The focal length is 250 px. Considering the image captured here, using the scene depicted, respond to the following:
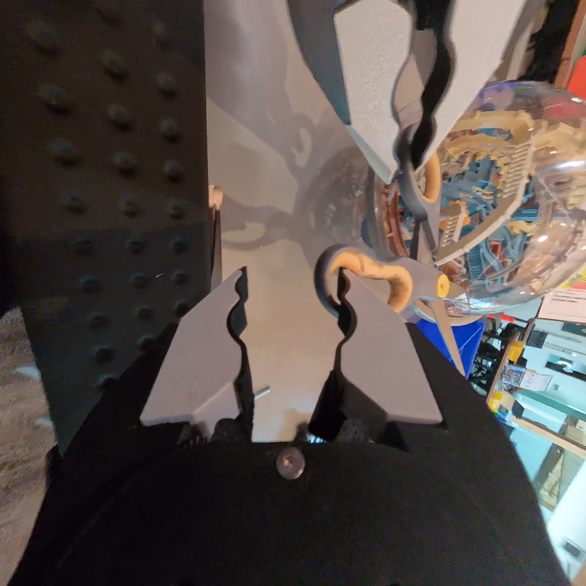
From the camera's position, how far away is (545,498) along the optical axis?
4.843 metres

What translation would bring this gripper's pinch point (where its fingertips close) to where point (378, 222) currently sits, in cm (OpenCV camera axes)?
(6.5, -3.9, 3.5)

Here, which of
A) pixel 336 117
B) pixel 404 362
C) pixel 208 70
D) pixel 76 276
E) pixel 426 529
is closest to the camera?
pixel 426 529

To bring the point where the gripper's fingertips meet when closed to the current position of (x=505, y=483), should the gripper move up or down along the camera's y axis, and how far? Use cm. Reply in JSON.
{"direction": "down", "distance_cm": 5.4}

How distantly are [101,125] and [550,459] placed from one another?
7.876 metres

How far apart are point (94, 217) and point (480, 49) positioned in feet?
0.619

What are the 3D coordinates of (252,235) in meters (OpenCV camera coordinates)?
(-0.036, -0.051, 0.216)

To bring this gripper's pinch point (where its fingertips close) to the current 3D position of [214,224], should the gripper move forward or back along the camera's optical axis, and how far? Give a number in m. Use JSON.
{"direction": "forward", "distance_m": 0.027}

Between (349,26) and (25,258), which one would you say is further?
(25,258)

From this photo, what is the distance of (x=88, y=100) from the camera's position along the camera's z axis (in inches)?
4.56

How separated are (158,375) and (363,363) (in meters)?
0.061

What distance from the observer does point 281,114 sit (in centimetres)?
20.2

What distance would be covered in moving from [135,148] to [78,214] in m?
0.045

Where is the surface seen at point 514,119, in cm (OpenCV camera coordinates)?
(14.7, -11.5, 16.3)

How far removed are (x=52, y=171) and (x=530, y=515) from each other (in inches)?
7.77

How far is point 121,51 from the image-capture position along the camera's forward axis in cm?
11.8

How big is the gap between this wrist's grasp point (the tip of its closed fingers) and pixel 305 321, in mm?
152

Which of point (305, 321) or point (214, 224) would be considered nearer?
point (214, 224)

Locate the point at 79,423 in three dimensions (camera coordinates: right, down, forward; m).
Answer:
(-0.133, 0.081, 0.154)

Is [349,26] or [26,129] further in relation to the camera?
[26,129]

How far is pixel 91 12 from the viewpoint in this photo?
0.109 metres

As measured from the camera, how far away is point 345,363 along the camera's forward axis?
0.249 ft

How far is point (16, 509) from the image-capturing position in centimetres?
80.5

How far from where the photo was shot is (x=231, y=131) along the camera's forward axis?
0.591 ft

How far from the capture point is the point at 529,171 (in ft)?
0.542

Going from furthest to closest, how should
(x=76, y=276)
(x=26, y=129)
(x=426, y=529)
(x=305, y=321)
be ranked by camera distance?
(x=305, y=321) > (x=76, y=276) > (x=26, y=129) > (x=426, y=529)

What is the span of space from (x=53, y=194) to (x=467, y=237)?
0.241 metres
